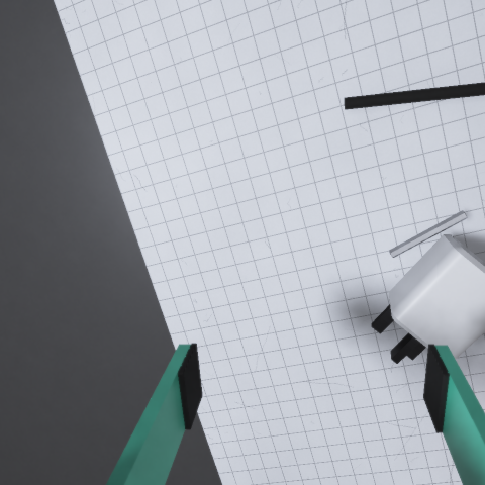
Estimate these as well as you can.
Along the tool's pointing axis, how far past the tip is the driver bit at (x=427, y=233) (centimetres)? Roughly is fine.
About 7 cm.
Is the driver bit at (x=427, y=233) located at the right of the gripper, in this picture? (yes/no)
yes
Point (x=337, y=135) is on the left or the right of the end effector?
Right for point (x=337, y=135).
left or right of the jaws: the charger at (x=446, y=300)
Pretty sure it's right.
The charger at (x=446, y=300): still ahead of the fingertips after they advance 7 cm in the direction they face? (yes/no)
no
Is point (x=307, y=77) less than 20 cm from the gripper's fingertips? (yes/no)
yes
